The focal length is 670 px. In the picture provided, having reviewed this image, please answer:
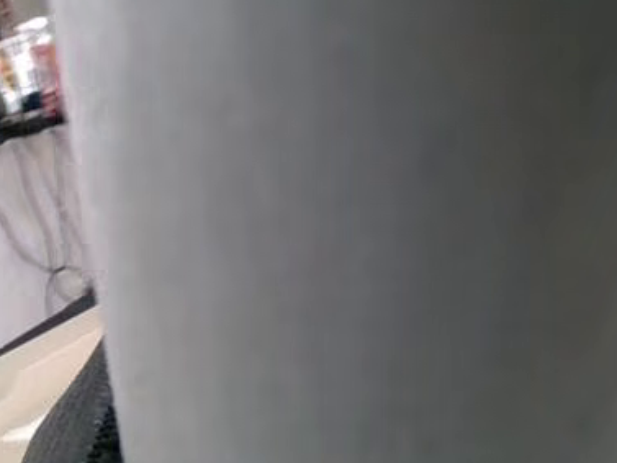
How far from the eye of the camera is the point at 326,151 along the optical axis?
0.046 m

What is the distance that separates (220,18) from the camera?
0.143 feet

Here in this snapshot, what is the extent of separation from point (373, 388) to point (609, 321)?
0.060ft

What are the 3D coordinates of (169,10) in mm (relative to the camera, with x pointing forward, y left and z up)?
(44, 10, 15)

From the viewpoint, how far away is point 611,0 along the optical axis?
42mm

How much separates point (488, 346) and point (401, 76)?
21mm

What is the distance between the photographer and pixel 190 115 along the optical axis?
4.7 centimetres

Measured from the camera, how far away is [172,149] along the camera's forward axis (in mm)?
48

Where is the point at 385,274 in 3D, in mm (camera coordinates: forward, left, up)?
(48, -5, -3)

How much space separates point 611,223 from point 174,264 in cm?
3.2

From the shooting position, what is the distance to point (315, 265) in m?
0.049

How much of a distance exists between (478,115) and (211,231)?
0.82 inches

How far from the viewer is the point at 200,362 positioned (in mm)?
55

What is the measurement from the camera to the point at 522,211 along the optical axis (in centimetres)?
4.6

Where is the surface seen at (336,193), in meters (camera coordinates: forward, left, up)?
(0.047, -0.002, 0.003)

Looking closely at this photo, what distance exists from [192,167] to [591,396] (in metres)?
0.036

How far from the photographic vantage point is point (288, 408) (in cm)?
5.4
